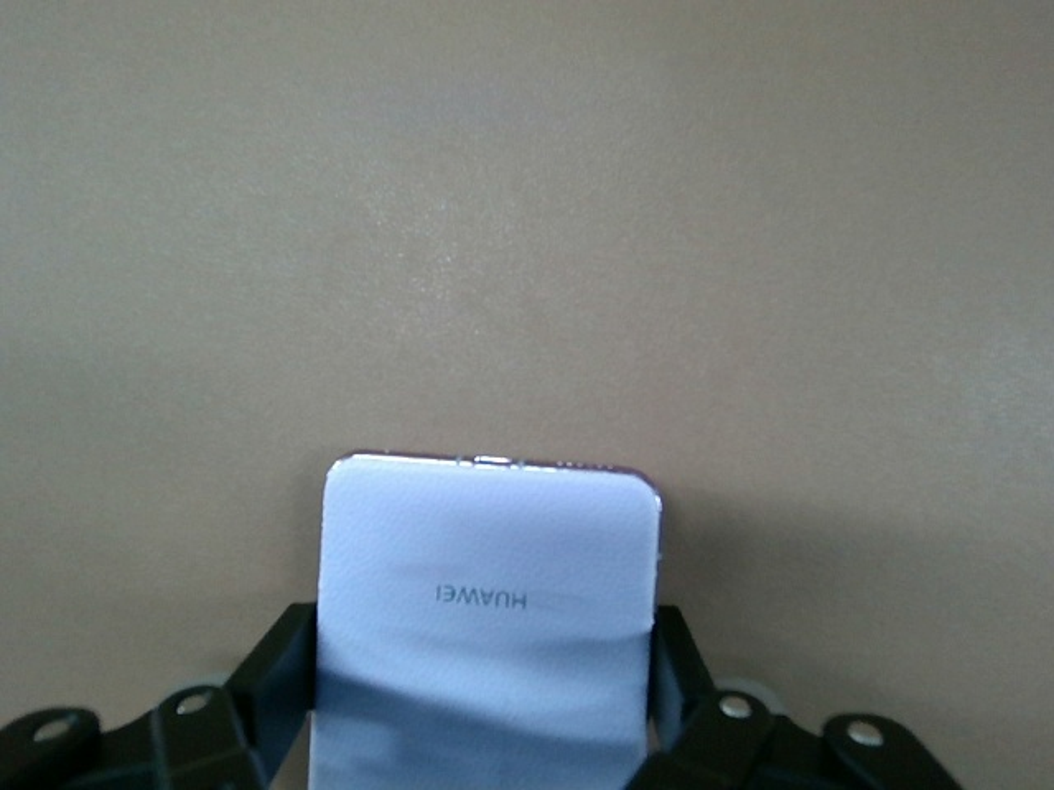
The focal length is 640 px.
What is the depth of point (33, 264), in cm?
15.8
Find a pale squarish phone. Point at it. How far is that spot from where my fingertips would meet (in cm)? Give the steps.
Where the fingertips would meet: pixel (489, 629), depth: about 16.4 cm
Pale squarish phone: pixel (488, 583), depth: about 13.6 cm
Forward = object depth - fingertip depth = 13.6 - 16.4 = -2.8 cm
Right of the fingertips: about 0.2 cm
Down from the fingertips: about -2.0 cm
Straight-line distance = sqrt(forward^2 + right^2 + down^2) = sqrt((-2.8)^2 + 0.2^2 + (-2.0)^2) = 3.4 cm
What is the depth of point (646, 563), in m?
0.14
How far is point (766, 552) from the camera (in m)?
0.15
